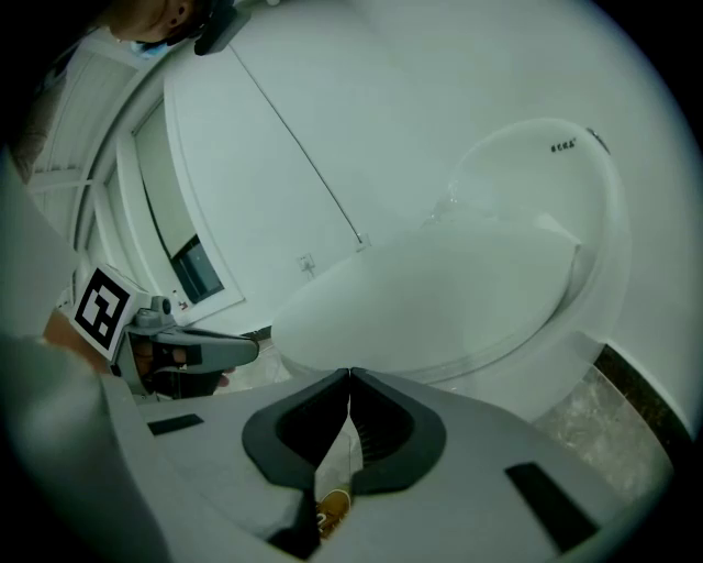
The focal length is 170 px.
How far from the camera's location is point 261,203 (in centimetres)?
84.9

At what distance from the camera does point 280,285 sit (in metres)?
1.026

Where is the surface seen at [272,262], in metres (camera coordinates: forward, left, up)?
(0.972, 0.487, 0.120)

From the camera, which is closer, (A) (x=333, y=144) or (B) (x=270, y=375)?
(A) (x=333, y=144)

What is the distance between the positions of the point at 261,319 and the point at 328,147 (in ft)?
3.923

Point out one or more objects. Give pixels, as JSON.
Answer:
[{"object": "lid", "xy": [439, 296]}]

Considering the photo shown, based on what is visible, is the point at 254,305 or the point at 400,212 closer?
the point at 400,212

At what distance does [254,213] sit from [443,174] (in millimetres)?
1126

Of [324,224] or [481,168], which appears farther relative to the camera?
[324,224]

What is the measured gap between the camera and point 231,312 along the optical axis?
111.3 centimetres

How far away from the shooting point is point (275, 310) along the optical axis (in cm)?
109.4

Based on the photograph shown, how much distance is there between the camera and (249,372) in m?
0.926

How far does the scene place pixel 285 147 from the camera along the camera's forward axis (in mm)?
738

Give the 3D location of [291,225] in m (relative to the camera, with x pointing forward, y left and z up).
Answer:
(0.896, 0.342, 0.320)

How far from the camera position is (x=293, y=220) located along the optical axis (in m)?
0.885

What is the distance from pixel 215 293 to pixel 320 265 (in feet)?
2.897

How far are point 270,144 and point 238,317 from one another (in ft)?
3.931

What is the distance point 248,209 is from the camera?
85.8 centimetres
